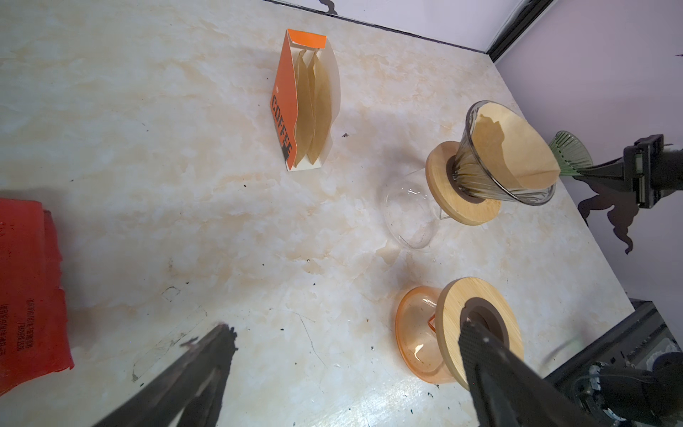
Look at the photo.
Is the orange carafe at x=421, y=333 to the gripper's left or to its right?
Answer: Right.
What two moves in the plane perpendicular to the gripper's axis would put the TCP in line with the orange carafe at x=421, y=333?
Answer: Right by 102mm, down by 196mm.
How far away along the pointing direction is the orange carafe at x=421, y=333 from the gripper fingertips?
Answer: 148mm.
